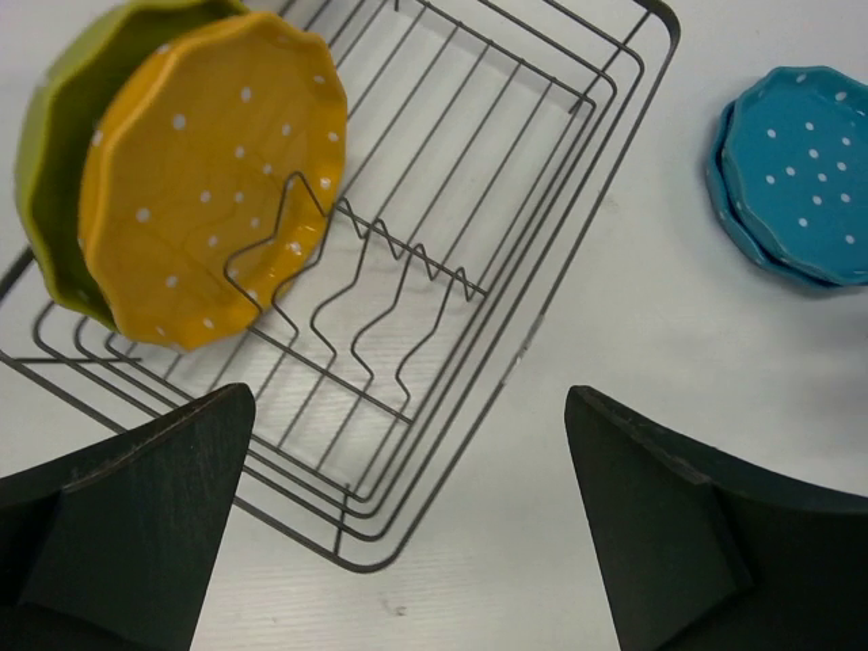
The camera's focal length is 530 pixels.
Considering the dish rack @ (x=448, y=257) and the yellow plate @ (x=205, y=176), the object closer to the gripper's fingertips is the yellow plate.
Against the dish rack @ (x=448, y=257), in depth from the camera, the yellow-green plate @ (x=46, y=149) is closer.
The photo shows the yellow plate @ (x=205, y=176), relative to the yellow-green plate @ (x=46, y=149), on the right.
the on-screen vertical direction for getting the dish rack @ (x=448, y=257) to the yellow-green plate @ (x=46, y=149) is up
